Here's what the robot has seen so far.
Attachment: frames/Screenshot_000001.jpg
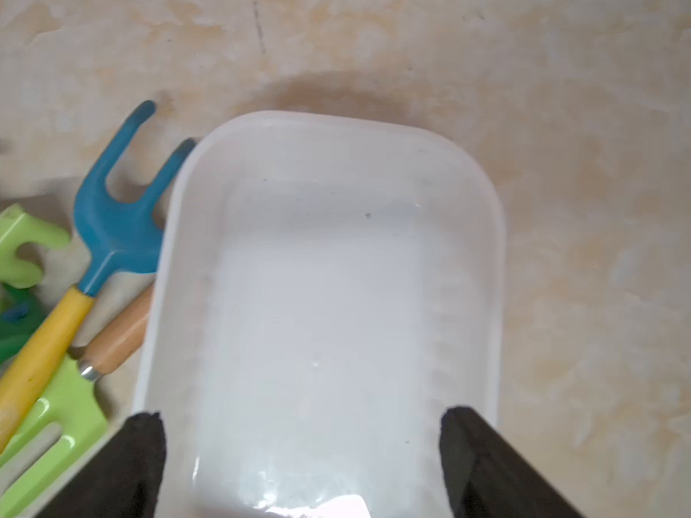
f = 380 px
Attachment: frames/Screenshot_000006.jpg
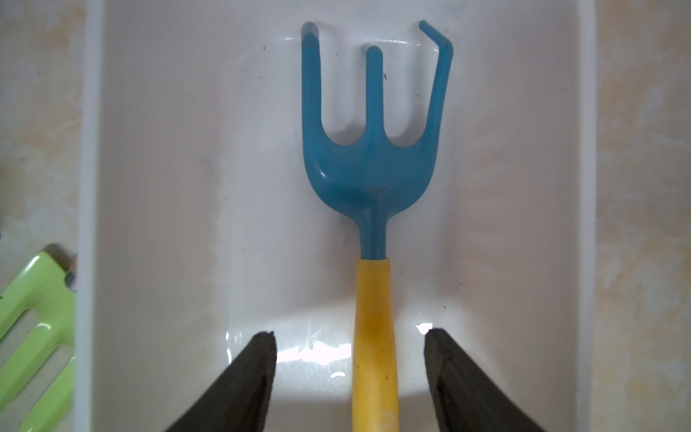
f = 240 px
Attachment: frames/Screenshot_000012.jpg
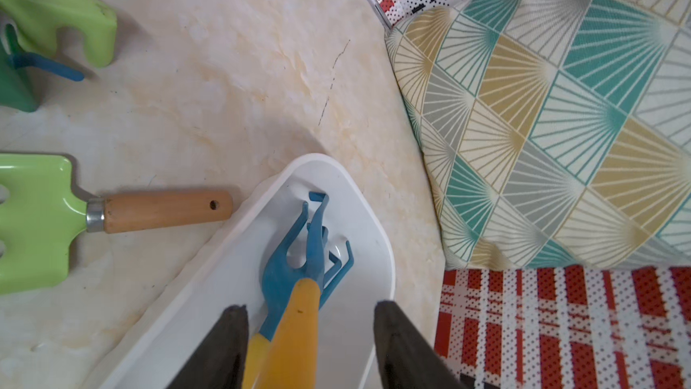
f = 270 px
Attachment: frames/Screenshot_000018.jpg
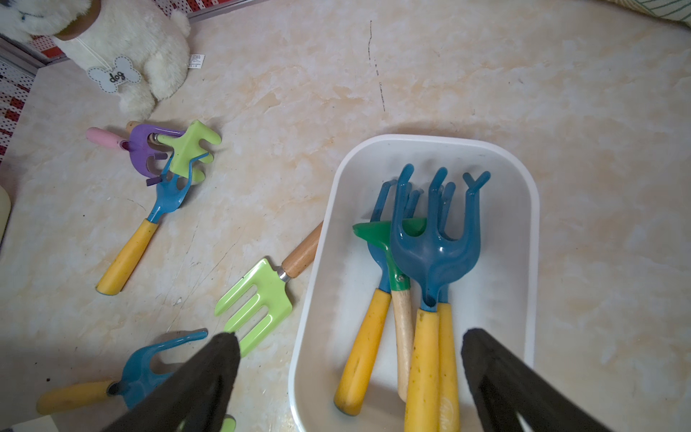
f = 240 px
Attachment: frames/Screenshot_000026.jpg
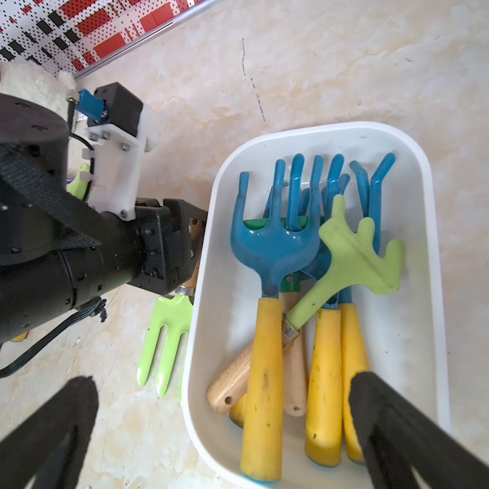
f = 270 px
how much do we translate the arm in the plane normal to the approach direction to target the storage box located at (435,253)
Right: 13.2 cm / up: 0.6 cm.
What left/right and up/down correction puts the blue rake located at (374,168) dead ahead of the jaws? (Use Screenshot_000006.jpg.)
Right: 1.1 cm / up: 5.5 cm.
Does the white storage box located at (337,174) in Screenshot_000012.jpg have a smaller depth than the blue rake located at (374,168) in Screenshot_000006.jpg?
No.
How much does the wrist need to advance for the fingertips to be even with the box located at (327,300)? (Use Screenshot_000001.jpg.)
13.4 cm.
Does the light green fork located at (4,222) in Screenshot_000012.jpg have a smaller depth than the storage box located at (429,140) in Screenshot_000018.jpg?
Yes.
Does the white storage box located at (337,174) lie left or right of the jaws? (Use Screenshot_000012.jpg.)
Right.
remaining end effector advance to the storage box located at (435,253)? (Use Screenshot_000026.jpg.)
8.6 cm.
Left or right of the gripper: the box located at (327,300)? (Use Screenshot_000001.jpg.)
Right.
